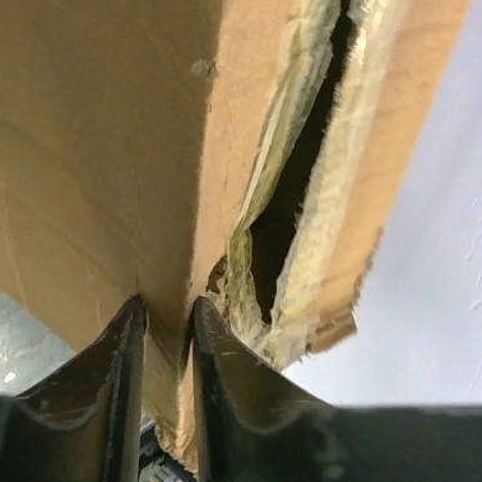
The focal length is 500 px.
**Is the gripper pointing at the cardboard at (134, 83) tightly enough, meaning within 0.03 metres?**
No

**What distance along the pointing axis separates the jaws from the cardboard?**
About 0.006 metres.

